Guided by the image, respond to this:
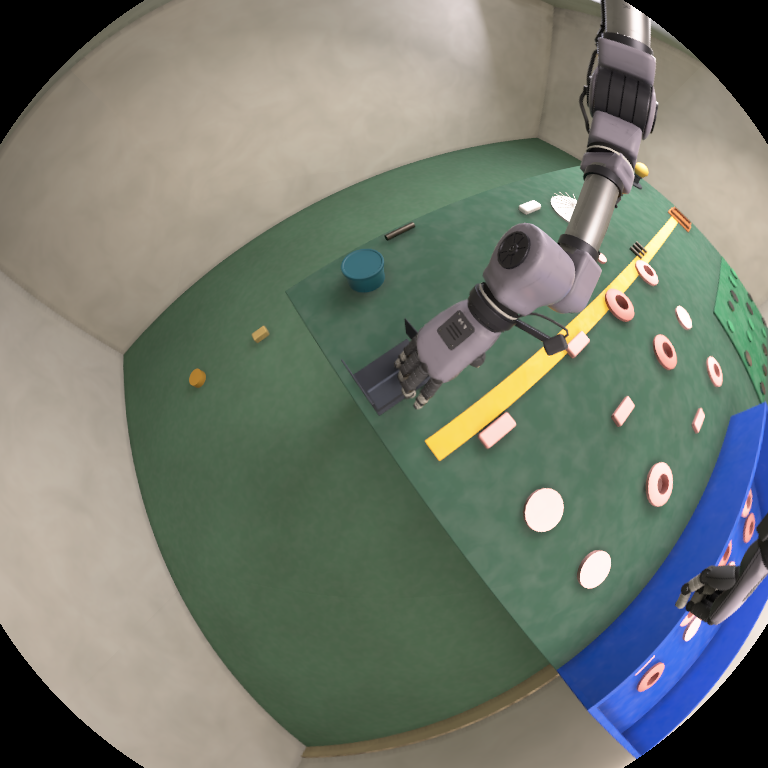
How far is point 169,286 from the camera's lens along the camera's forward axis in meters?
1.768

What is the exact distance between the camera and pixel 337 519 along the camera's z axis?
3.876 ft

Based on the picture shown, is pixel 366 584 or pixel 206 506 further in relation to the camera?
pixel 206 506

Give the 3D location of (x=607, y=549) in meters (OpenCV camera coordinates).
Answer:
(0.499, 0.369, 0.382)

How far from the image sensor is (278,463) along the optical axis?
1308 millimetres

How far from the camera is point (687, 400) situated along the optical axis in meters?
0.442

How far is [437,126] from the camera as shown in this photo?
6.042 ft

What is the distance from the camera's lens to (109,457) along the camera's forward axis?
120.0cm

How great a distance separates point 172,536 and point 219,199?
244.9cm

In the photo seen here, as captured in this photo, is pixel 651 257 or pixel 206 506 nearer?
pixel 651 257

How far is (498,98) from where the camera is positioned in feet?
5.434

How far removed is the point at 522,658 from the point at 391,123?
12.931 feet

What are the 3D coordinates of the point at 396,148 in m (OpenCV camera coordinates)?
(0.120, -2.252, 1.925)

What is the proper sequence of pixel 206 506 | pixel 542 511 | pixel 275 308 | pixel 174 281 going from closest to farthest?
pixel 542 511
pixel 206 506
pixel 275 308
pixel 174 281

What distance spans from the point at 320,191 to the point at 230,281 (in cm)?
112.8

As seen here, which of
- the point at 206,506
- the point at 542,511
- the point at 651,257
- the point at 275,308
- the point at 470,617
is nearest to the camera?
the point at 542,511

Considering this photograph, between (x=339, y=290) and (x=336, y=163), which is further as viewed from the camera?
(x=336, y=163)

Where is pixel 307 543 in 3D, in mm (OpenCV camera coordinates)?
(-378, 787, 1152)

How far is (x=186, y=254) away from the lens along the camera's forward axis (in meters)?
1.671

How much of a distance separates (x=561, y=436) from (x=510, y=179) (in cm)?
267.3

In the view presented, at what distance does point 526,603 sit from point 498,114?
4065 millimetres

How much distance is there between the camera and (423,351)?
1.109 ft

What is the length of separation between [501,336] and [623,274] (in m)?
0.569
